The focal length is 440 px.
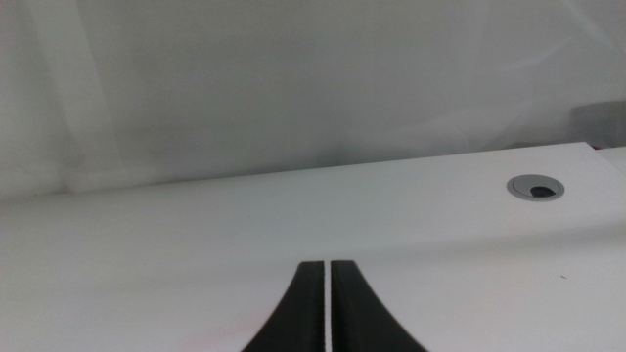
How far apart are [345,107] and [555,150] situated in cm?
26.7

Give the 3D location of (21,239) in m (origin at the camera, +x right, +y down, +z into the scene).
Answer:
(-0.337, 0.074, 0.512)

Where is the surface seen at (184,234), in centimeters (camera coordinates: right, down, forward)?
(-14.2, 6.5, 48.8)

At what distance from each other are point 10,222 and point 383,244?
457mm

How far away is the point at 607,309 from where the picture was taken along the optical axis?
1.075 ft

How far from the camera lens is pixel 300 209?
0.500 metres

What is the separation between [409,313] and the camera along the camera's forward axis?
346 millimetres

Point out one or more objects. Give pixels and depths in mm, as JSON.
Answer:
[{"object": "round grey grommet", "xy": [537, 188], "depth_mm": 481}]

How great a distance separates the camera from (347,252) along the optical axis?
42.2 centimetres

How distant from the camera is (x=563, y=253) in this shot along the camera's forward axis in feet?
1.265

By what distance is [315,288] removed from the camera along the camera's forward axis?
0.098 m

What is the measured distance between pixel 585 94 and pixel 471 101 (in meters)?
0.153

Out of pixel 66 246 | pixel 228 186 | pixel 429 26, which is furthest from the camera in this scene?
pixel 228 186

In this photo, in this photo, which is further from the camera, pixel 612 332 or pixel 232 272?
pixel 232 272

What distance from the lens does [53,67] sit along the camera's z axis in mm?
535

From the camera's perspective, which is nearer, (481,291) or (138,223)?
(481,291)

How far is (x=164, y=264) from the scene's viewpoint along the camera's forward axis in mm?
441

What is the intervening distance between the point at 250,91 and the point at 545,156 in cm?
37.1
